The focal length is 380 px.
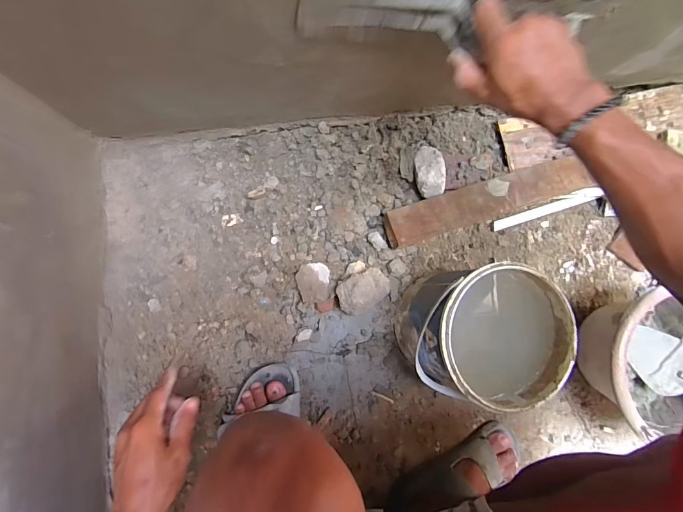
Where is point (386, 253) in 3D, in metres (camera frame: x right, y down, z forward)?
(0.076, -0.004, 0.652)

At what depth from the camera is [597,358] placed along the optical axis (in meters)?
0.649

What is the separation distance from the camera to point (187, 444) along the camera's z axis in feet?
1.292

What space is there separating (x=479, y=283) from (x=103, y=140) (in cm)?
58.8

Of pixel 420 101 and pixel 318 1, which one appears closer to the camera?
pixel 318 1

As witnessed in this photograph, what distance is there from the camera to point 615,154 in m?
0.328

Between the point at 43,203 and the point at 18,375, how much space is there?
7.11 inches

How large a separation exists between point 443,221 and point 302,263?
0.233 m

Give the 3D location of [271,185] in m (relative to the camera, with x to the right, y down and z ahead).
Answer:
(-0.115, -0.116, 0.626)

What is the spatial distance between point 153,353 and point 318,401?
0.888ft

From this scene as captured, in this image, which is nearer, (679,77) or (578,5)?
(578,5)

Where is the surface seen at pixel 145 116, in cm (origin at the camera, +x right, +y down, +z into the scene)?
(-25.0, -17.7, 47.9)

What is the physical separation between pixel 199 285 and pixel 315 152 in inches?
11.16

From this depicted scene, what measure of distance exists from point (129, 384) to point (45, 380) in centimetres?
16.8

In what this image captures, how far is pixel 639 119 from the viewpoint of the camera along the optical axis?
27.80 inches

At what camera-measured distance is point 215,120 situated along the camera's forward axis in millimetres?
535

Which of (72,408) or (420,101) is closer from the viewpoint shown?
(72,408)

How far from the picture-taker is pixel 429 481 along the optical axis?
0.586 meters

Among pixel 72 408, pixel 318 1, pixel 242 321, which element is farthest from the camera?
pixel 242 321

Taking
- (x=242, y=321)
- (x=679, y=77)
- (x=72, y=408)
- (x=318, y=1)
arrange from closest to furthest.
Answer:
(x=318, y=1), (x=72, y=408), (x=242, y=321), (x=679, y=77)

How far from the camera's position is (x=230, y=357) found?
597mm

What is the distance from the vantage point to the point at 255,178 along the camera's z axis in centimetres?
62.4

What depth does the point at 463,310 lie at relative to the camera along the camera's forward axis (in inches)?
23.94
